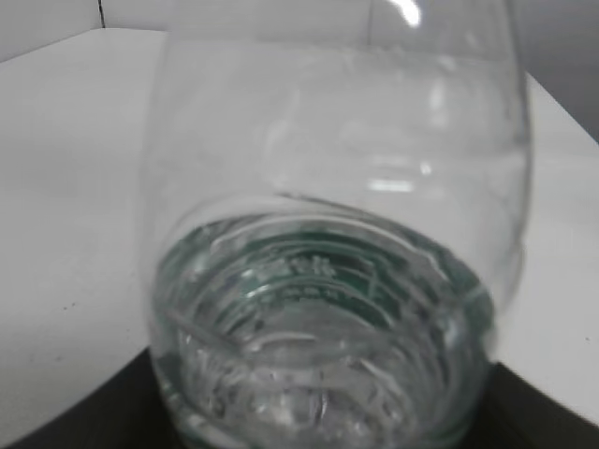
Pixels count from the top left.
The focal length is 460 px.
The spot at pixel (391,154) — depth? Round it. Answer in a sentence.
Answer:
I'd say 0.35 metres.
The spot at pixel (505,108) — depth? Round it. Answer in a sentence.
Answer:
I'd say 0.43 metres.
The spot at pixel (550,375) — depth? Round it. Answer in a sentence.
Answer:
I'd say 0.18 metres.
The spot at pixel (433,137) — depth? Round it. Answer in a sentence.
Answer:
I'd say 0.38 metres.
The spot at pixel (132,60) — depth? Round it. Answer in a sentence.
Answer:
I'd say 0.52 metres.
